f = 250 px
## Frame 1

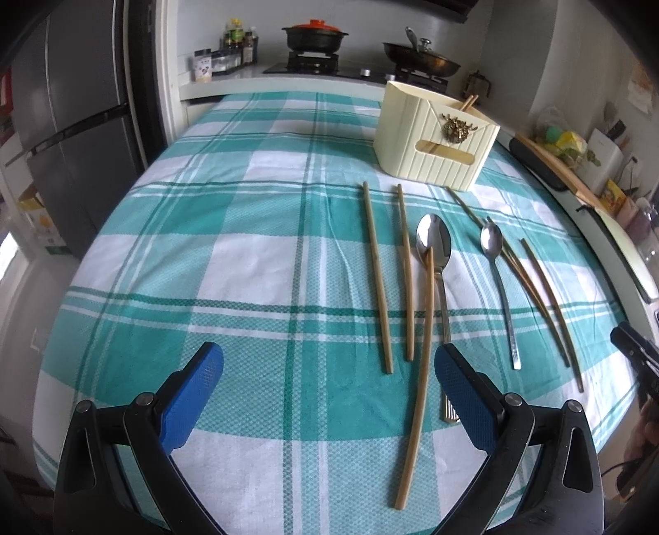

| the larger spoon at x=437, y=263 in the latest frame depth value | 236 mm. |
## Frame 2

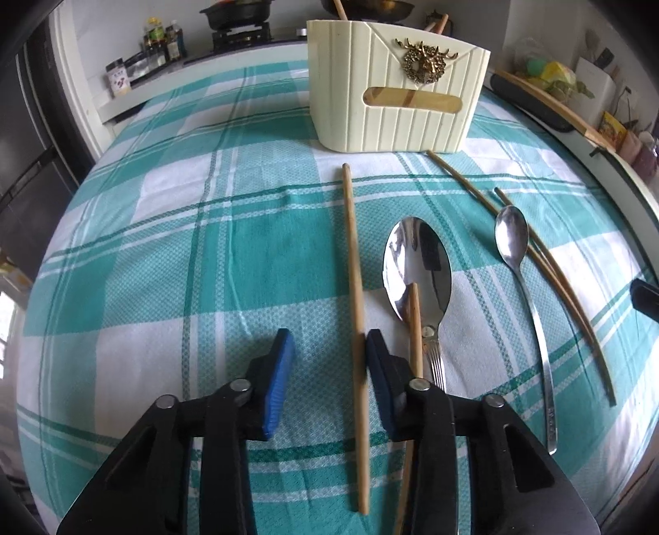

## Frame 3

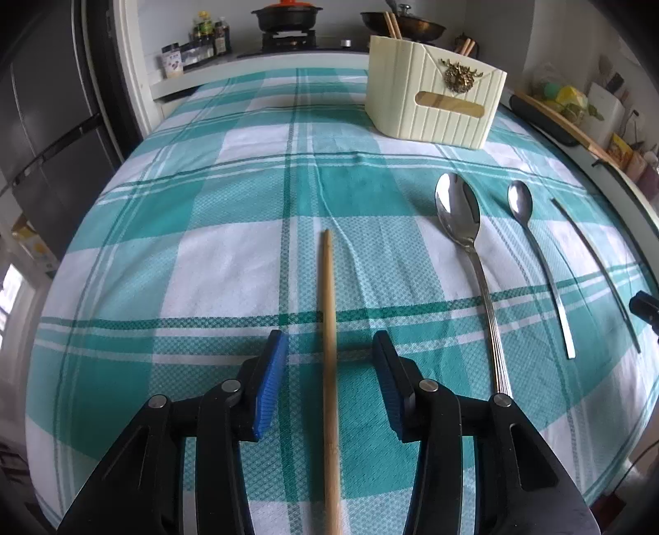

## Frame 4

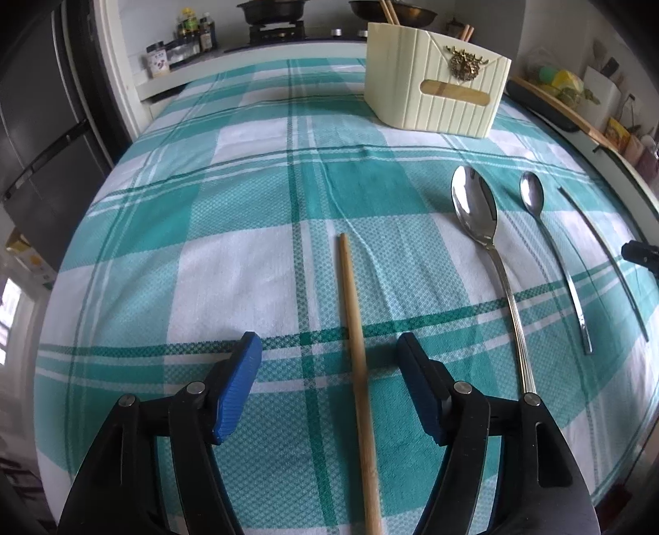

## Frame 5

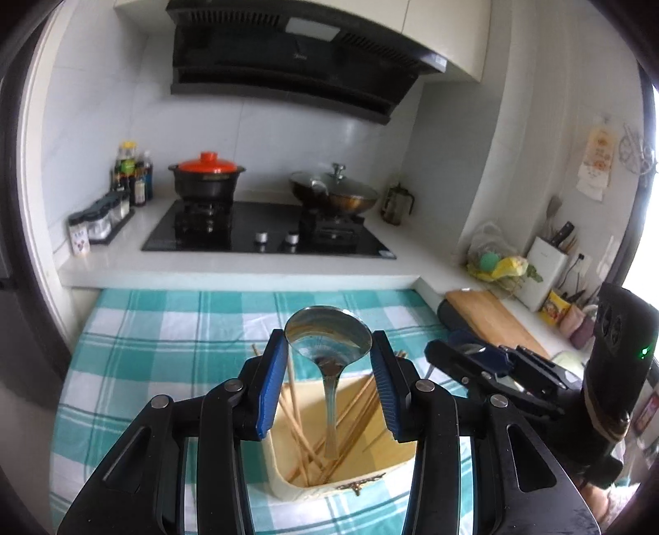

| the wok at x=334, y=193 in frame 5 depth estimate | 707 mm. |
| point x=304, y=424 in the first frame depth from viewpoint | 139 mm. |
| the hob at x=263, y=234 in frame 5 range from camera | 675 mm. |
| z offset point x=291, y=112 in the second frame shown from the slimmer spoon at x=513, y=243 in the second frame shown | 126 mm. |
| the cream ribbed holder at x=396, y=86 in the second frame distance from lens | 161 mm. |
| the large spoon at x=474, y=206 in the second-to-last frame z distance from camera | 163 mm. |
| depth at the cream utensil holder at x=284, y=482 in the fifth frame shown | 172 mm. |
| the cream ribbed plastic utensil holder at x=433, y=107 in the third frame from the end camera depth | 231 mm. |
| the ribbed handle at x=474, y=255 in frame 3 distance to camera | 162 mm. |
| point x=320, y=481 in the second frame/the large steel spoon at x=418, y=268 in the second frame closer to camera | Point x=320, y=481 in the second frame. |
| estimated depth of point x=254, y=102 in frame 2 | 304 mm. |
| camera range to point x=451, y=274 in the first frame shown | 233 mm. |
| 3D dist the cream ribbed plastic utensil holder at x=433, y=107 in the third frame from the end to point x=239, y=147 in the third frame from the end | 227 mm. |
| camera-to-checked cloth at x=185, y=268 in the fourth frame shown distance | 148 mm. |
